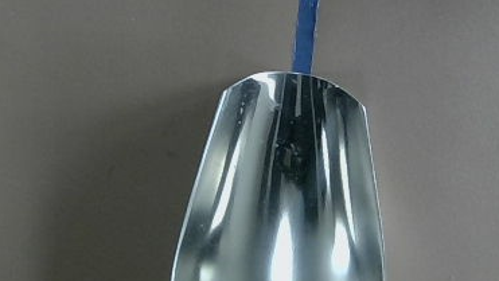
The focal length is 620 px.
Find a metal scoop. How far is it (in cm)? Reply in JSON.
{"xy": [279, 272], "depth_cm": 29.2}
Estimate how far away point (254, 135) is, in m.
0.303
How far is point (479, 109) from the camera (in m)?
0.317
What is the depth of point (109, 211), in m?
0.322
